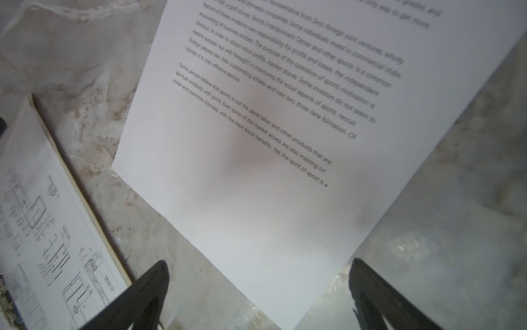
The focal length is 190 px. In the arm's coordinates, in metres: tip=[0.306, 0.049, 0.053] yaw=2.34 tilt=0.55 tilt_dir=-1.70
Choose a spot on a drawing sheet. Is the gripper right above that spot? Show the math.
Drawing sheet: pixel (63, 277)
Going straight down, the gripper lands at: (278, 236)
Error right in the picture: about -0.262 m
Error up in the picture: about -0.081 m
Picture right, in the arm's axes = (cos(yaw), sin(yaw)) = (cos(2.34), sin(2.34)) = (-0.696, 0.718)
Picture up, in the arm's axes = (-sin(yaw), cos(yaw)) = (-0.718, -0.696)
Move = error right * picture right + error up * picture up = -0.262 * (-0.696, 0.718) + (-0.081) * (-0.718, -0.696) = (0.241, -0.132) m
New position = tip + move = (0.306, 0.049) + (0.241, -0.132) = (0.547, -0.083) m
Length of the move = sqrt(0.241^2 + (-0.132)^2) = 0.275 m
Lined up (within 0.02 m)? 0.275 >= 0.02, so no
